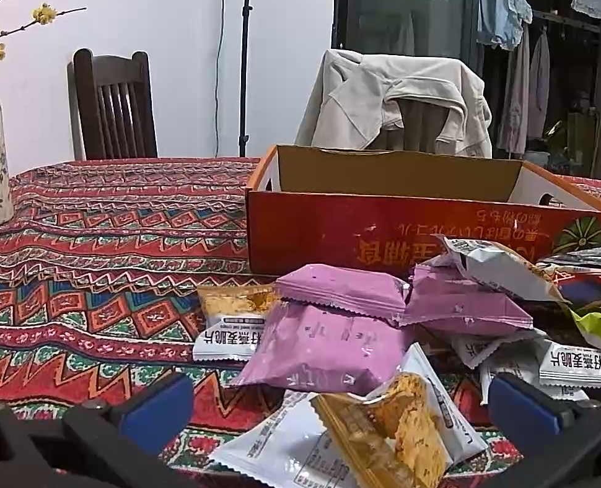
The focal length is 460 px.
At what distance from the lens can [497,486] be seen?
0.061m

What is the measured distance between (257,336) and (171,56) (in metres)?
1.416

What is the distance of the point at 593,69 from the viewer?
10.764 ft

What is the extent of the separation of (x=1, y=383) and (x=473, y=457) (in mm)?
266

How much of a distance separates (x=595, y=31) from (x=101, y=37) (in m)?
3.824

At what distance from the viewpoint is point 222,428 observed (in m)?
0.213

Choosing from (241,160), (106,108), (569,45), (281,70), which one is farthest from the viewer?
(569,45)

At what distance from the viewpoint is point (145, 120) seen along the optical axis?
123.0cm

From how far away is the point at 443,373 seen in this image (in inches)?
9.98

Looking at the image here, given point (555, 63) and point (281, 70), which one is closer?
point (281, 70)

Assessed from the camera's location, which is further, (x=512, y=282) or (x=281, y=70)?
(x=281, y=70)

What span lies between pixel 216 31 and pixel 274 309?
175.3 cm

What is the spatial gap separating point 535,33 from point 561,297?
11.325 feet

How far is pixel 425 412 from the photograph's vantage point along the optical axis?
7.27 inches

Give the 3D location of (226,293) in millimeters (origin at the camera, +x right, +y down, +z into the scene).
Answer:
(-52, 34, 320)

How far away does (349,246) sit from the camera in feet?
1.192

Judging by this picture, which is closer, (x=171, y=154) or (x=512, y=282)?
(x=512, y=282)

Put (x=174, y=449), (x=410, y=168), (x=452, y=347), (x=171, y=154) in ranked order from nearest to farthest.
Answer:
(x=174, y=449)
(x=452, y=347)
(x=410, y=168)
(x=171, y=154)

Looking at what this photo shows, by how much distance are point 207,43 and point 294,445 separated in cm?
182.6

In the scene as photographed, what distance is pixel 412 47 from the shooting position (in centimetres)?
209.1

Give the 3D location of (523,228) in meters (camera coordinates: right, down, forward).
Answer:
(0.182, -0.014, 0.349)

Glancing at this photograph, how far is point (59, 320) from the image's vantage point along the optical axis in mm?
288

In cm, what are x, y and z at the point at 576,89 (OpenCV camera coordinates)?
(234.3, -137.0, 332.8)
